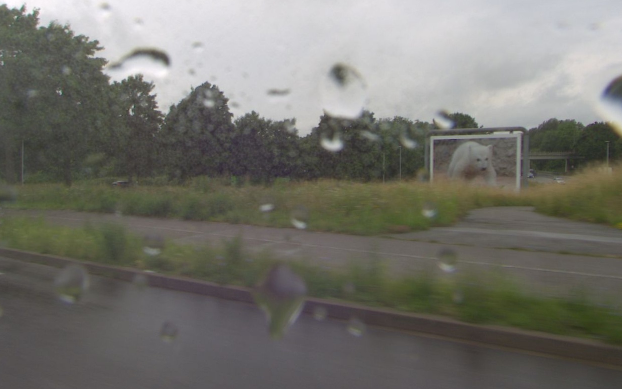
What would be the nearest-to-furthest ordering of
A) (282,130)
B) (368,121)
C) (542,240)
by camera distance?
(542,240), (282,130), (368,121)

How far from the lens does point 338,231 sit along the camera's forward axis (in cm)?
1082

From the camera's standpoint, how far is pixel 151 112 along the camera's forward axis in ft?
163

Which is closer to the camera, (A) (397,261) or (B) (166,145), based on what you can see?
(A) (397,261)

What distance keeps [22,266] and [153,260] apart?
2.36m

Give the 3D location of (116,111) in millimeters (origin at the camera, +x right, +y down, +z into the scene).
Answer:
(-17276, -7049, 41430)

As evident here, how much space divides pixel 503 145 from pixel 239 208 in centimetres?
3384

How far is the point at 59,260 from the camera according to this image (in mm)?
7979

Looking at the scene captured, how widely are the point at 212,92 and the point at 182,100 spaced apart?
13.7ft

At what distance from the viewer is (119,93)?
42.3 metres

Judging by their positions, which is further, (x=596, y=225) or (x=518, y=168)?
(x=518, y=168)

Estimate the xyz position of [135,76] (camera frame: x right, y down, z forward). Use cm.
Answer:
(-1900, -1232, 5067)

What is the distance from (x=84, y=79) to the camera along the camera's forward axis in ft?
102

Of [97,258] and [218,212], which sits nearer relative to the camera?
[97,258]

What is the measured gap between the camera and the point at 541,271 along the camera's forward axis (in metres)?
7.31

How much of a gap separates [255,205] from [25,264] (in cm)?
708

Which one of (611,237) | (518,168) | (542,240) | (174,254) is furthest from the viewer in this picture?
(518,168)

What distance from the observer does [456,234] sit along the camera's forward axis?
10666 mm

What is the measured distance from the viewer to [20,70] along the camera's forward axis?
26939 millimetres

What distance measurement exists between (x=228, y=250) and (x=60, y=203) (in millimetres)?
14346

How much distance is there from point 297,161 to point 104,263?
183ft

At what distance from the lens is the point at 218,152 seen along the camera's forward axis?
60.2 meters

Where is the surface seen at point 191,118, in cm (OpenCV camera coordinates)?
(-1423, -865, 5674)
